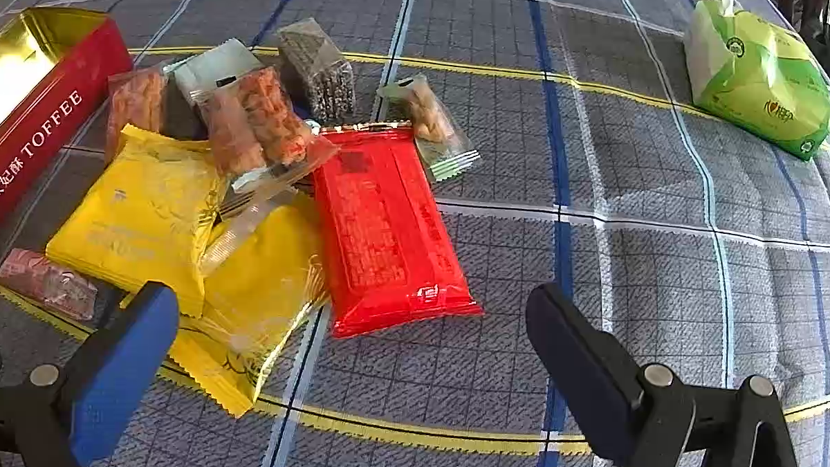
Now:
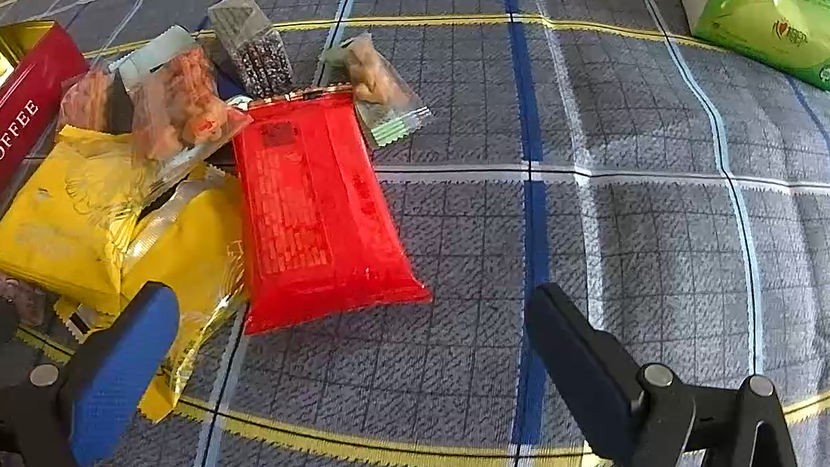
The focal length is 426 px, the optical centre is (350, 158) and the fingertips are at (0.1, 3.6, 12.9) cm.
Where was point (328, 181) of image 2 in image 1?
[400, 209]
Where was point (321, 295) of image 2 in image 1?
[395, 306]
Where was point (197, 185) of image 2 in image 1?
[274, 200]
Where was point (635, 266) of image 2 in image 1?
[638, 296]
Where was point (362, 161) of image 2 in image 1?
[426, 194]
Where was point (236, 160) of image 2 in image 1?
[314, 182]
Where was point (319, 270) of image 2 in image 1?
[398, 285]
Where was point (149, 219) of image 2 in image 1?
[224, 227]
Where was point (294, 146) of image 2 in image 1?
[368, 174]
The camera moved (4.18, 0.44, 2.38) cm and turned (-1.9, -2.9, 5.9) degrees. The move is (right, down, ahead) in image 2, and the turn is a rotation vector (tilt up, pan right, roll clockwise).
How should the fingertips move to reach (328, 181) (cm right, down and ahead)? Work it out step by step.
Match in image 1: (400, 209)
Lens distortion: small
Without the rotation = (400, 209) rotated by (1.9, 2.9, -5.9) degrees = (426, 189)
Shift in x = 426 − 328 = 98 px
Pixels from centre = 426 − 350 = 76 px
Depth = (focal length × move right − pixels from centre × move ahead) / shift = (426 × 4.18 − 76 × 2.38) / 98 = (1780.68 − 180.88) / 98 = 1599.8 / 98 = 16.3 cm
Right of the camera = (x − centre x) × depth / focal length = (328 − 350) × 16.3 / 426 = -0.8 cm
Down from the camera = (y − centre y) × depth / focal length = (181 − 158) × 16.3 / 426 = 0.9 cm
From the fingertips = (right, down, depth) − fingertips = (-0.8, 0.9, 16.3) − (0.1, 3.6, 12.9) = (-0.9, -2.7, 3.4) cm
Is that point where the fingertips would close? no
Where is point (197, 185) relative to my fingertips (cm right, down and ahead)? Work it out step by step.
Match in image 1: (274, 200)
Lens distortion: small
Without the rotation = (274, 200) rotated by (1.9, 2.9, -5.9) degrees = (300, 192)
Shift in x = 300 − 197 = 103 px
Pixels from centre = 300 − 350 = -50 px
Depth = (focal length × move right − pixels from centre × move ahead) / shift = (426 × 4.18 − (-50) × 2.38) / 103 = (1780.68 − (-119)) / 103 = 1899.68 / 103 = 18.4 cm
Right of the camera ≈ -6.9 cm
Down from the camera ≈ 1.2 cm
From the fingertips = (right, down, depth) − fingertips = (-6.9, 1.2, 18.4) − (0.1, 3.6, 12.9) = (-7.0, -2.4, 5.5) cm
Is that point where the fingertips would close? no
